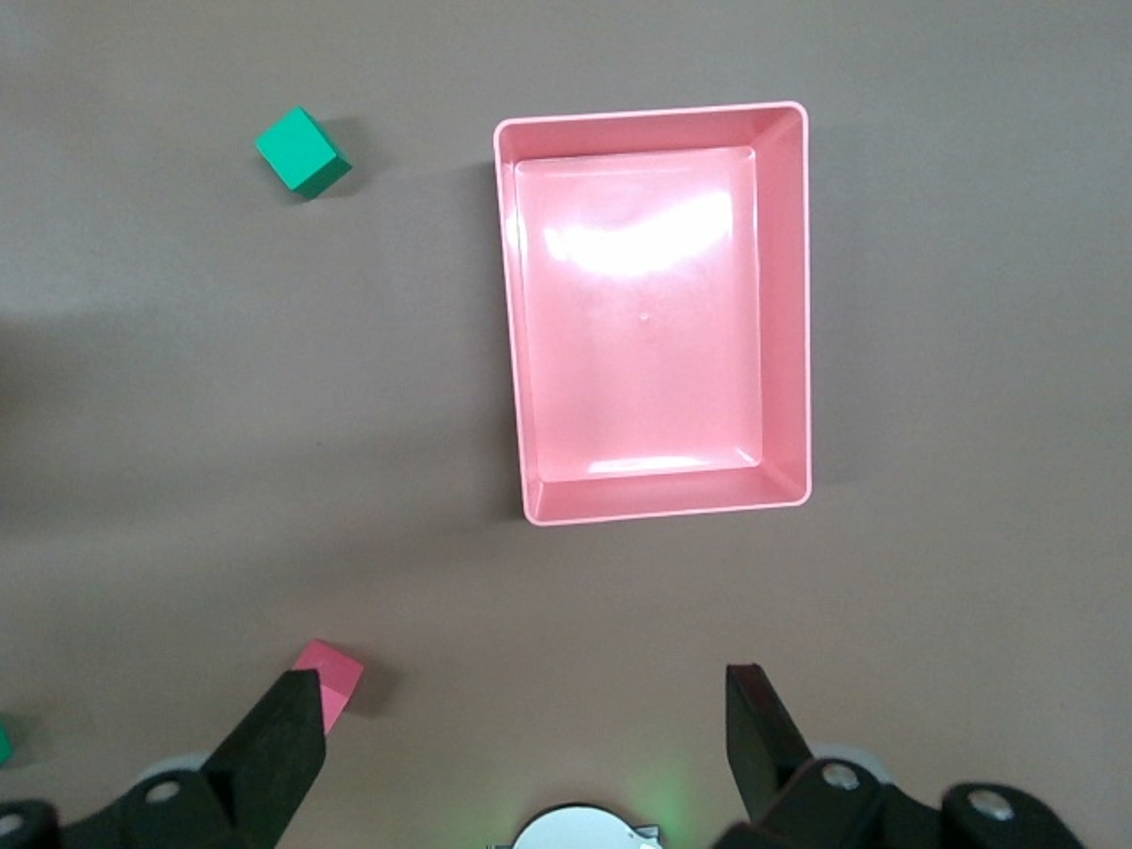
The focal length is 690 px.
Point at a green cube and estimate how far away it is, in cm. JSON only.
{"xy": [296, 145], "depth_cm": 55.8}
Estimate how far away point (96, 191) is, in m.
0.605
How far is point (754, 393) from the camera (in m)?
0.656
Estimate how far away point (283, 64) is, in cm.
58.9
